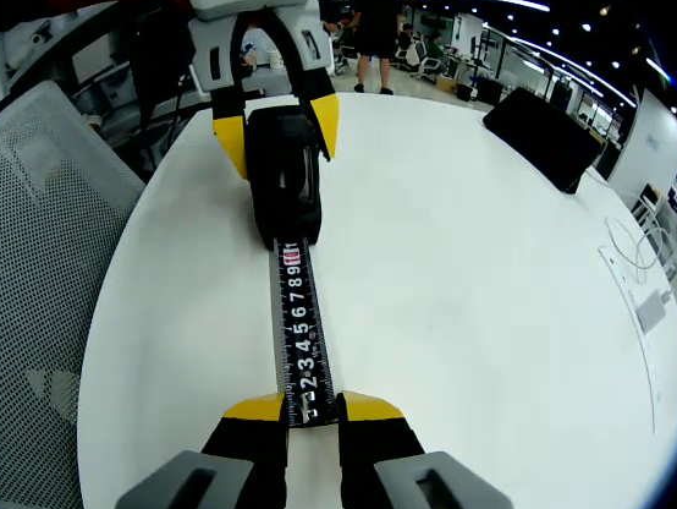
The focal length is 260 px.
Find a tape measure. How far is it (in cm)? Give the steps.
Location: (304, 359)
Endpoints: (279, 335), (322, 329)
Span in pixels = sqrt((322 - 279)^2 + (335 - 329)^2) = 43 px
Physical span ≈ 2.3 cm
Distance = focal length * physical span / span in pixels = 260 * 2.3 / 43 = 13.9 cm
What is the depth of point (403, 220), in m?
0.198
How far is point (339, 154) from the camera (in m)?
0.262
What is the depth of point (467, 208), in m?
0.209
